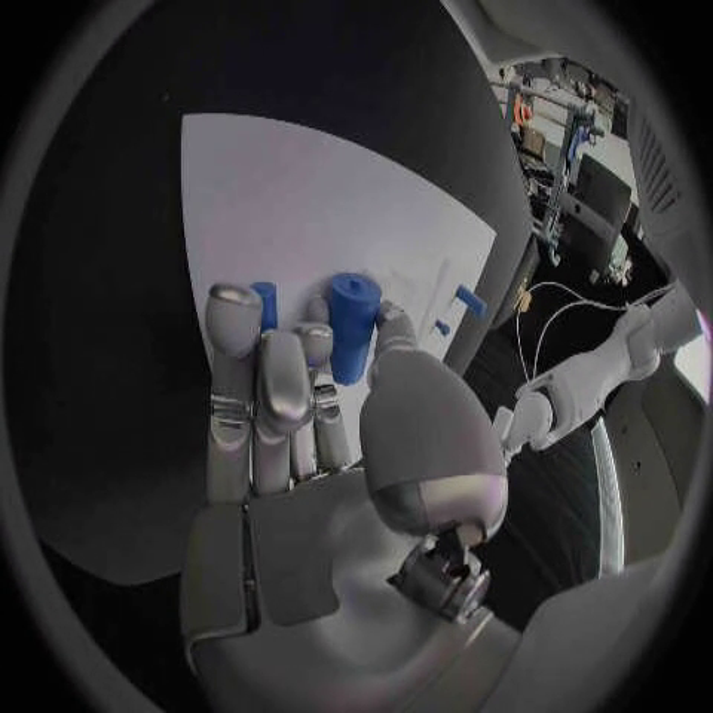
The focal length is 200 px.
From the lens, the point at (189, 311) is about 8.3 cm away.
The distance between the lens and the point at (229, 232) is 7.8 cm.
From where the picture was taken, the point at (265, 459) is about 8.2 cm away.
